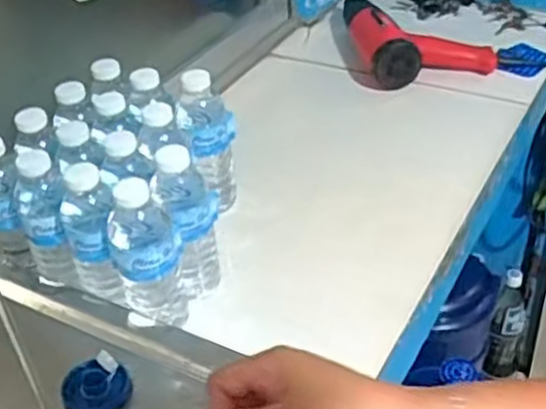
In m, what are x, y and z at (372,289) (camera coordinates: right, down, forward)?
(0.106, 0.090, 0.783)

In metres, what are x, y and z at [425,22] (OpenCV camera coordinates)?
(0.253, -0.303, 1.229)

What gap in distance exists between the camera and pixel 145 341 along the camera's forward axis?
67.5 cm

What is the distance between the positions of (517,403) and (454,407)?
3.4cm

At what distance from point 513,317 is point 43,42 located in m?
1.080

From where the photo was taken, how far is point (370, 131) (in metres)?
0.993

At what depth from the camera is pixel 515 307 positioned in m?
1.543

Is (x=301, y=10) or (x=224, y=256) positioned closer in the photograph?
(x=224, y=256)

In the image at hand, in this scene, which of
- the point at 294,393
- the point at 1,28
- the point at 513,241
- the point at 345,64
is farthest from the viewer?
the point at 513,241

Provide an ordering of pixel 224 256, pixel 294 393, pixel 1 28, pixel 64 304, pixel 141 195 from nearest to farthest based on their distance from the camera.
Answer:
1. pixel 294 393
2. pixel 141 195
3. pixel 64 304
4. pixel 224 256
5. pixel 1 28

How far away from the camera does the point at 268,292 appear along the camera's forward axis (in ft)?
2.575

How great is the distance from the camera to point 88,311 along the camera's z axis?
0.714 m

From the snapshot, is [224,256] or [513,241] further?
[513,241]

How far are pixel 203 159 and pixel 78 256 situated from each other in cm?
18.8

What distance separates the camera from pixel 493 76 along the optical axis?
3.491ft

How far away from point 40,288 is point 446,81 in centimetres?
63.9

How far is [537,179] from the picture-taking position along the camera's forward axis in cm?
139.6

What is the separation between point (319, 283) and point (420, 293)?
106mm

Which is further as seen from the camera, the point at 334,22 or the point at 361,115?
the point at 334,22

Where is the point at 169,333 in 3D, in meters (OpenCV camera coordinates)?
(-0.095, 0.118, 0.675)

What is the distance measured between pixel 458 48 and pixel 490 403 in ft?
2.606

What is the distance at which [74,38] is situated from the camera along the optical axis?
111.6 centimetres

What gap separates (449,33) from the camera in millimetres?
1204
